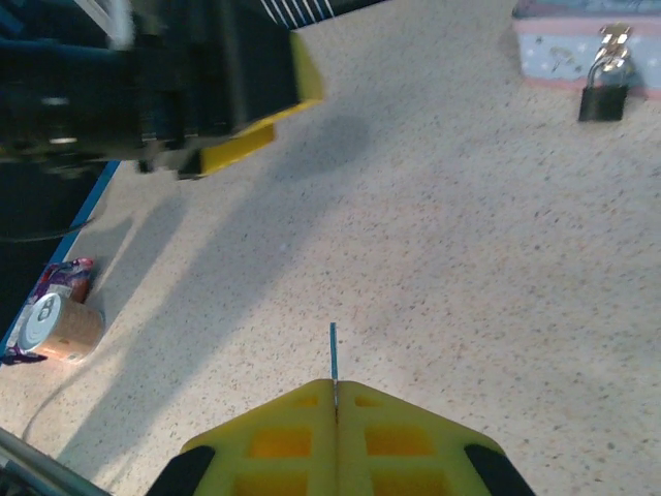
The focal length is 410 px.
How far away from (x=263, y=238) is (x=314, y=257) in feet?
0.268

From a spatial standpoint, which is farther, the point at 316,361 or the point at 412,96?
the point at 412,96

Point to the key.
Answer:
(333,357)

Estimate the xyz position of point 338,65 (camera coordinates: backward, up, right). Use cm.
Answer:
(-57.4, 26.6, 0.9)

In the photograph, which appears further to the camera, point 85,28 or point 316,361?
point 85,28

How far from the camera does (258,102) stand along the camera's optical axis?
187 millimetres

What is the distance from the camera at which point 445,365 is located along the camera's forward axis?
310 mm

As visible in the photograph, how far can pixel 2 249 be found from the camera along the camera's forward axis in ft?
2.176

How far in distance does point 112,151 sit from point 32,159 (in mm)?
35

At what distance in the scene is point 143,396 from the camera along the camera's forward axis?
0.440 meters

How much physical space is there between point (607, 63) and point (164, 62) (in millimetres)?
342

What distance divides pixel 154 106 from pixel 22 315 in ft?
1.886

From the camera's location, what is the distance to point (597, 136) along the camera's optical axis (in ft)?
1.121

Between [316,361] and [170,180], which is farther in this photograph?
[170,180]

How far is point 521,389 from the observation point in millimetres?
278

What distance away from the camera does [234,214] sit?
0.518 m

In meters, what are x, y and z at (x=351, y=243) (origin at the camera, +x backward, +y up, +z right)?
(-0.409, 0.009, 0.020)

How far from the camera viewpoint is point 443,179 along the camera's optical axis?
0.394 m
